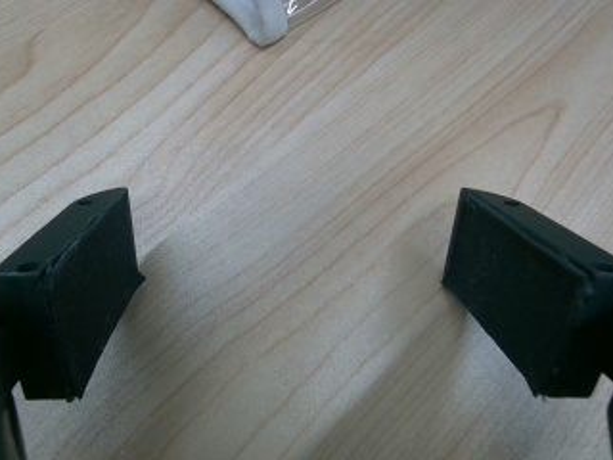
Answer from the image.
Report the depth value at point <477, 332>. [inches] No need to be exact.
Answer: 4 inches
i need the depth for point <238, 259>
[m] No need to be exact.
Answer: 0.10 meters
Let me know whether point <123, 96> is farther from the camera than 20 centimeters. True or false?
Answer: false
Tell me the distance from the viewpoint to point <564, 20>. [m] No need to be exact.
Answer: 0.15 meters
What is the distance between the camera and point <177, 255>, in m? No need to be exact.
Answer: 0.10 meters
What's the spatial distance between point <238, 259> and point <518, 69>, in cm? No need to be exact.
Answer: 11 centimeters
